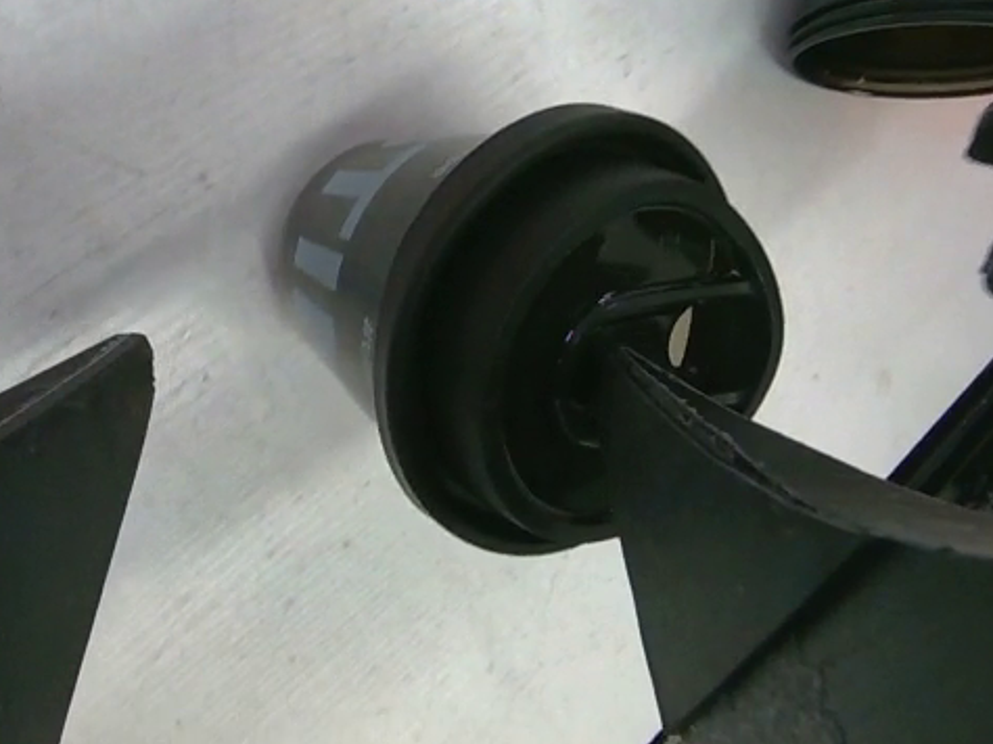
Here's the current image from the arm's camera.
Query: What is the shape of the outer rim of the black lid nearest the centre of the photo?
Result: The outer rim of the lid is round.
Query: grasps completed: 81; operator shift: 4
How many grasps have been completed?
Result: A total of 81 grasps have been completed.
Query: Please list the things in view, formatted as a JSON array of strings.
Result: ["cup with a black lid", "dark gripper fingers", "dark round-rimmed object at the upper right", "pale surface", "dark objects at the right edge"]
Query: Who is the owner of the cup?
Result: The photo cannot show that.
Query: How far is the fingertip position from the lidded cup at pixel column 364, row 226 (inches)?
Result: 1.3 inches
